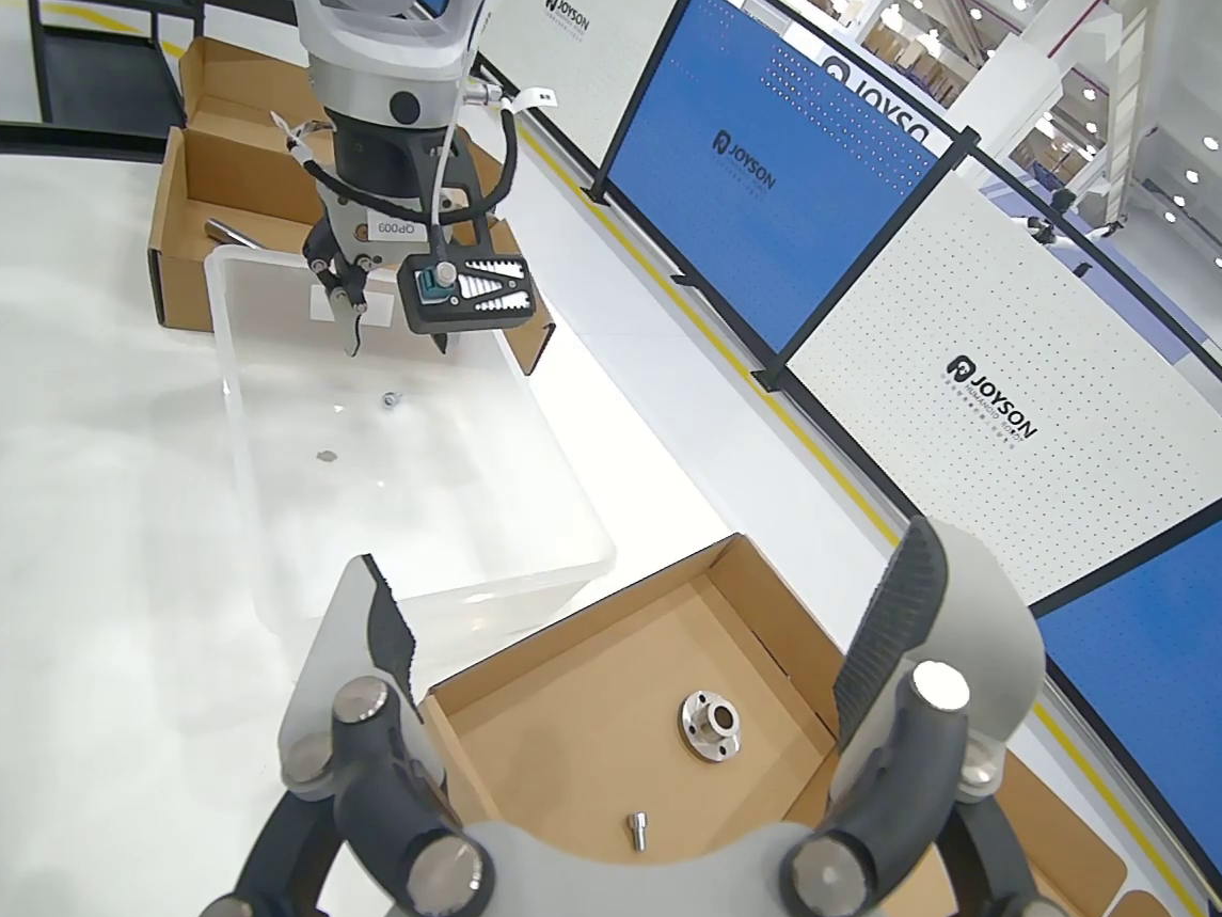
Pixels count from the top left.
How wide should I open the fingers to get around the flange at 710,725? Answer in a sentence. I'd say 0.045 m.
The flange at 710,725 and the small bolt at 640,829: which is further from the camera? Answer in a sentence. The flange is deeper.
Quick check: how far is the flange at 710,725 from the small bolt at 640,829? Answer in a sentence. They're about 0.085 m apart.
